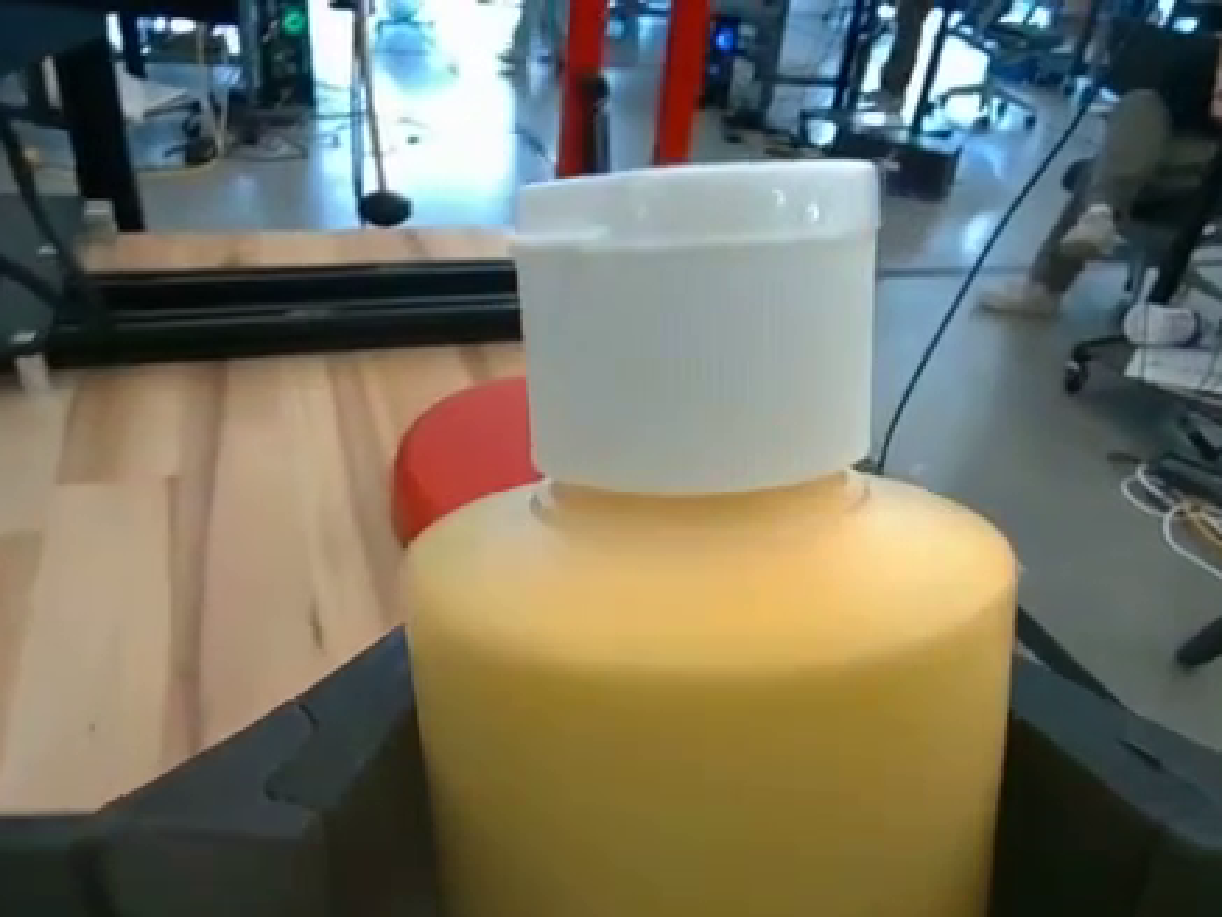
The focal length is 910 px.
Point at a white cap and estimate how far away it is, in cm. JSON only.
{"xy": [697, 294], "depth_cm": 6.5}
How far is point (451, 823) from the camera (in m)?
0.07
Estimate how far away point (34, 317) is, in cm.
42.3
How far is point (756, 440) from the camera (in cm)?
6.9
